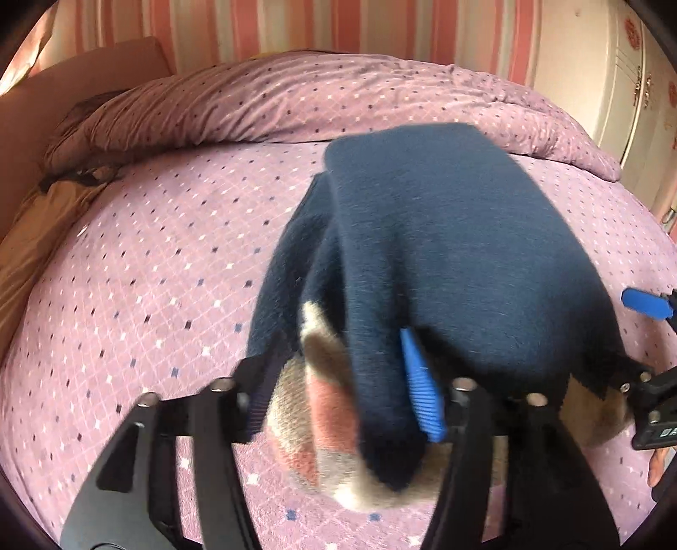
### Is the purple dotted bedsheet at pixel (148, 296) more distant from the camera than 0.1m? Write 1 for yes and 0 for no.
1

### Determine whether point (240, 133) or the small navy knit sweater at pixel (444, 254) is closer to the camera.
The small navy knit sweater at pixel (444, 254) is closer to the camera.

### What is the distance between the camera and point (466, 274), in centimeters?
The camera is 13.0cm from point (466, 274).

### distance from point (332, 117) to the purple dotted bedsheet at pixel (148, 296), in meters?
Estimated: 0.431m.

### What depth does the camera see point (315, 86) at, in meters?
The camera is 0.427m from point (315, 86).

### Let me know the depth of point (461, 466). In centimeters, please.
Roughly 4.3cm from the viewpoint.

